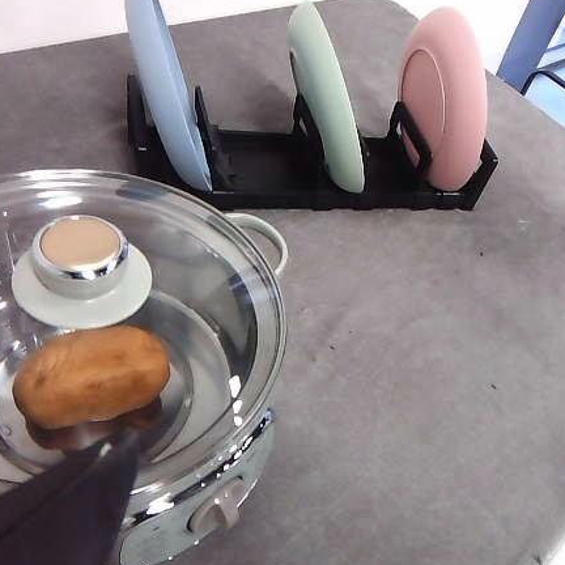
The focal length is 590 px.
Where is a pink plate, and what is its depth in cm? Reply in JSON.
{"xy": [444, 76], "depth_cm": 62.8}
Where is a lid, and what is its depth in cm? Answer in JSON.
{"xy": [213, 301], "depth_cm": 47.0}
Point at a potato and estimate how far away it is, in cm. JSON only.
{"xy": [94, 373], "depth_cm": 37.7}
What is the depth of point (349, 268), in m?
0.65
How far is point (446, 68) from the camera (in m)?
0.62
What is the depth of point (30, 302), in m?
0.32
